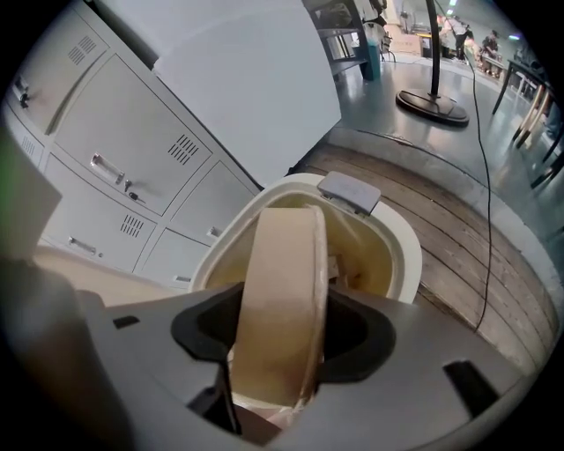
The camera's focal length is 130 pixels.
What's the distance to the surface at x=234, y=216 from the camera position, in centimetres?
54.3 centimetres
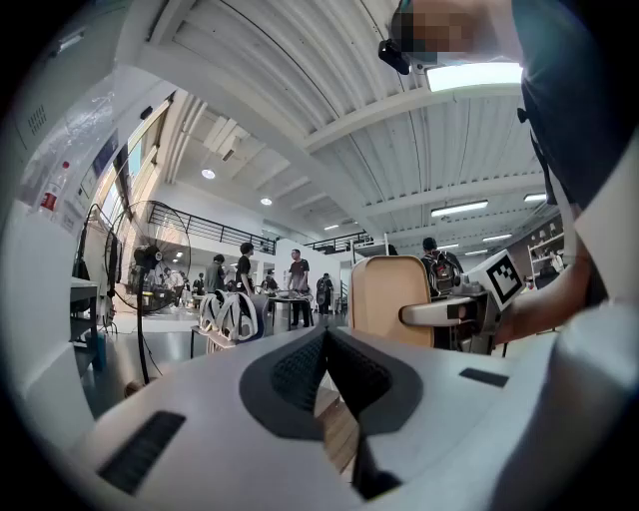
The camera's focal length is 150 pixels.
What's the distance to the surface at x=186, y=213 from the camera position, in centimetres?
421.4 centimetres
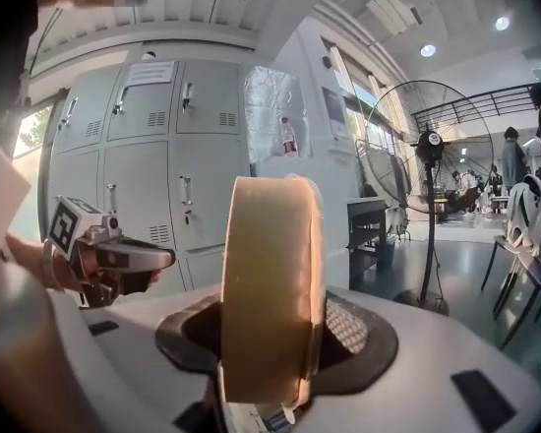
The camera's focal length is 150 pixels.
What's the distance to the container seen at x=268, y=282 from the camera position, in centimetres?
7.0 centimetres
